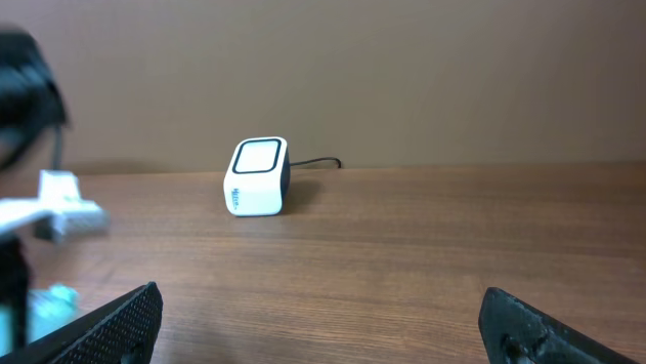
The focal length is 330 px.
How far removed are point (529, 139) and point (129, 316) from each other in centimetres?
62.5

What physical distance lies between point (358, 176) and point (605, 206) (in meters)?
0.35

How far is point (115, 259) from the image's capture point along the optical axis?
0.45 m

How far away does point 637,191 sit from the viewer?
46.1 centimetres

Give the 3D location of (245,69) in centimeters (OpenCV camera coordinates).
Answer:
(-13.9, -20.2, 59.2)

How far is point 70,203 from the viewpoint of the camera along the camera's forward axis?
26.7 centimetres

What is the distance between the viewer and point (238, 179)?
50.2cm

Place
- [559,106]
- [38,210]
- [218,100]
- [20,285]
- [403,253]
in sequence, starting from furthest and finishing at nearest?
[218,100] > [559,106] > [403,253] > [38,210] > [20,285]

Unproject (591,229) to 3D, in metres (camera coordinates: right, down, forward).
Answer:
(0.324, 0.057, 0.400)

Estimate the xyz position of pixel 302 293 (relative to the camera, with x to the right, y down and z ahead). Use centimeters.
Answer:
(-2.2, 12.0, 35.6)

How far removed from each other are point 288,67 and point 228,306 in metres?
0.40

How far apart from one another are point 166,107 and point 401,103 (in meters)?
0.46

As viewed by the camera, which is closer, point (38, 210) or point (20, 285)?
point (20, 285)

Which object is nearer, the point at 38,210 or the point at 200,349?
the point at 38,210

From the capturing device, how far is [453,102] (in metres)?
0.55

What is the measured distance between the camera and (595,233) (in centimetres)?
39.3

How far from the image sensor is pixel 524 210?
1.478 ft

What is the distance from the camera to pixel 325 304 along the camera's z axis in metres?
0.34

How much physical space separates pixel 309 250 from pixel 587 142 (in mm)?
487

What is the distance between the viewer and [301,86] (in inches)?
23.14

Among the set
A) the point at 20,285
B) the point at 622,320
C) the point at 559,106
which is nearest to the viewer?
the point at 20,285

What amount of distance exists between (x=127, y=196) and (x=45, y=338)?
2.184 feet

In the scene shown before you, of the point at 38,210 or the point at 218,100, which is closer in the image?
the point at 38,210
